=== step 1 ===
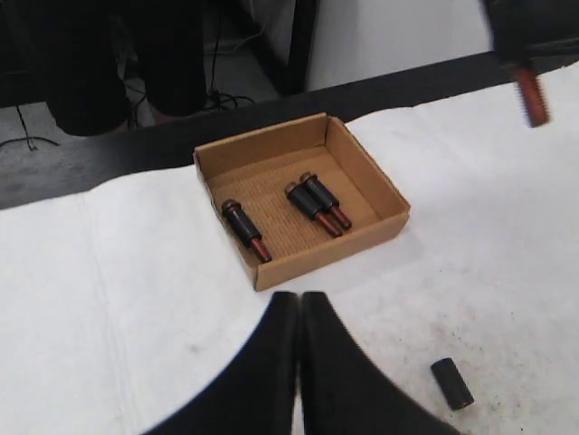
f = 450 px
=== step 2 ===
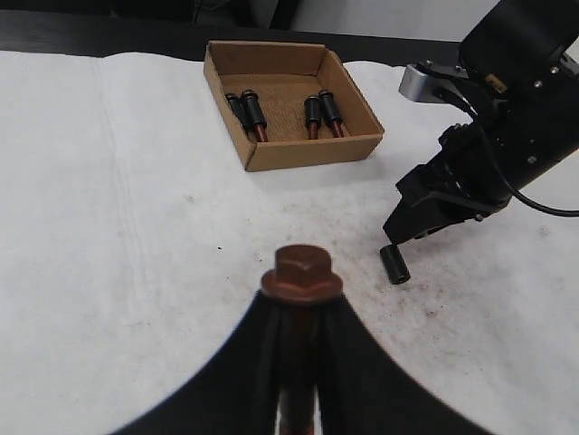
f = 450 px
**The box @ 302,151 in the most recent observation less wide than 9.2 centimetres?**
No.

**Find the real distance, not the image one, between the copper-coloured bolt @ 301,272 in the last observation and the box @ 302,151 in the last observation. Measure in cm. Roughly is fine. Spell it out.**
Thirty-five centimetres.

